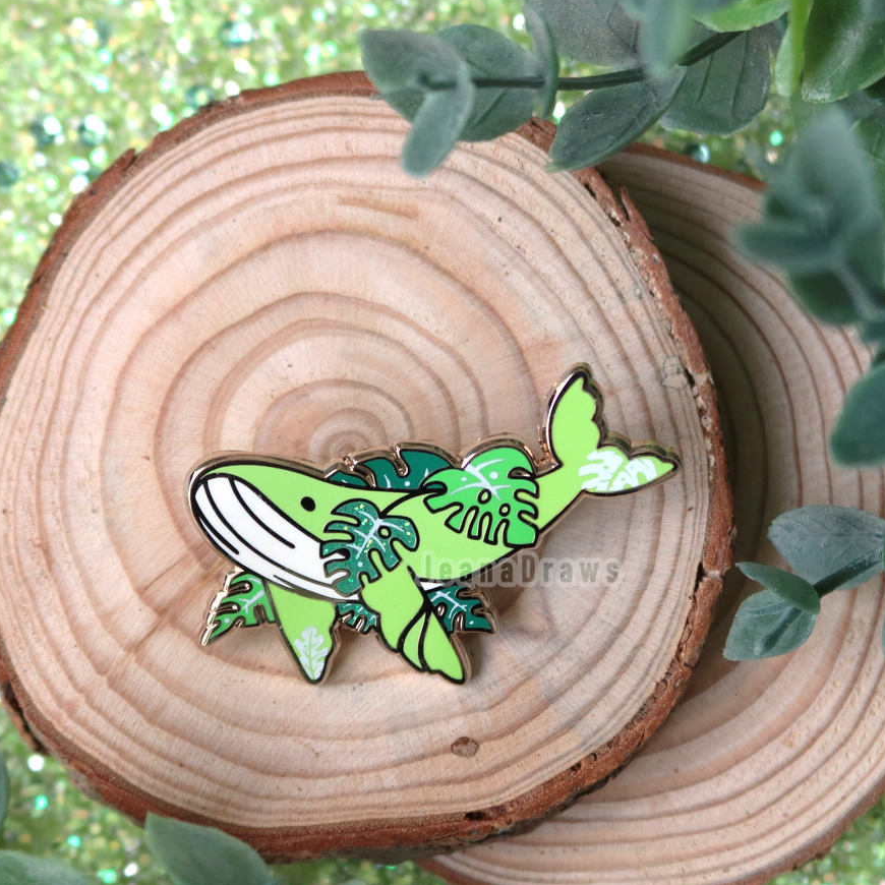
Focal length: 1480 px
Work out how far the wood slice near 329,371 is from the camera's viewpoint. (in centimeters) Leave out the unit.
17.7
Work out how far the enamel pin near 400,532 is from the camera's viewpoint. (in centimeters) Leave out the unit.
17.6
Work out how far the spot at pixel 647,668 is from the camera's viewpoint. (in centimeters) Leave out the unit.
17.1
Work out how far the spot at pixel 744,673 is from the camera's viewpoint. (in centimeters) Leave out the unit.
18.3
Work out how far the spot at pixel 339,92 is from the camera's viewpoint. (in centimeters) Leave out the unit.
17.5
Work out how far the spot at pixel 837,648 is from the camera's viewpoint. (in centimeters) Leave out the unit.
18.1
